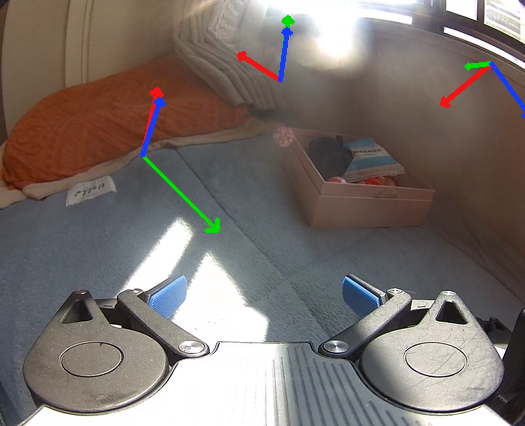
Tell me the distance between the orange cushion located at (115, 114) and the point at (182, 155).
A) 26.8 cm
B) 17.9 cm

B) 17.9 cm

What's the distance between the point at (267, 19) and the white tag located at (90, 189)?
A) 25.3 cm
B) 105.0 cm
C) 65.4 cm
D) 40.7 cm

C) 65.4 cm

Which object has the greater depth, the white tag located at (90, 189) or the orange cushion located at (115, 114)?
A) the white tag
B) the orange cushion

B) the orange cushion

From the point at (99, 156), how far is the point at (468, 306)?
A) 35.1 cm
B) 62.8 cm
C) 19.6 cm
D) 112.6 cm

B) 62.8 cm

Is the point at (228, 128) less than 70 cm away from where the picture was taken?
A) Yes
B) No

A) Yes

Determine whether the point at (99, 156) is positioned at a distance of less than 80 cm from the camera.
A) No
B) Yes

B) Yes

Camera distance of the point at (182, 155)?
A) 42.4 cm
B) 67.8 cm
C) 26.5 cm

A) 42.4 cm

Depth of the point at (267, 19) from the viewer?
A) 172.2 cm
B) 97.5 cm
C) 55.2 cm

C) 55.2 cm

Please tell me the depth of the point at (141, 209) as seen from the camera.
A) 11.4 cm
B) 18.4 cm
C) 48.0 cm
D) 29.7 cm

D) 29.7 cm

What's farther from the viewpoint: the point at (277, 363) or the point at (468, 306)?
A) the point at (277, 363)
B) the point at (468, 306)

B) the point at (468, 306)

